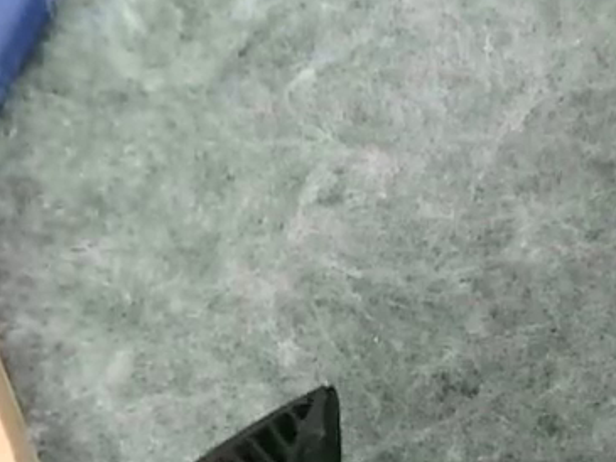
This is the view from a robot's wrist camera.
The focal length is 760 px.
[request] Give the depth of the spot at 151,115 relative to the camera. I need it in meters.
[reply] about 0.156 meters
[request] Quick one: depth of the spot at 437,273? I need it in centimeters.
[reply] about 15.1 centimeters
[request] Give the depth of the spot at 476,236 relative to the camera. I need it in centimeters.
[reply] about 15.2 centimeters
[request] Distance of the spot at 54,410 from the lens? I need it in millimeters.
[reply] about 150 millimeters
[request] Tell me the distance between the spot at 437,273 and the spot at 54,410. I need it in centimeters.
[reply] about 7.9 centimeters
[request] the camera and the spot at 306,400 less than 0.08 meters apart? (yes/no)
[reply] no
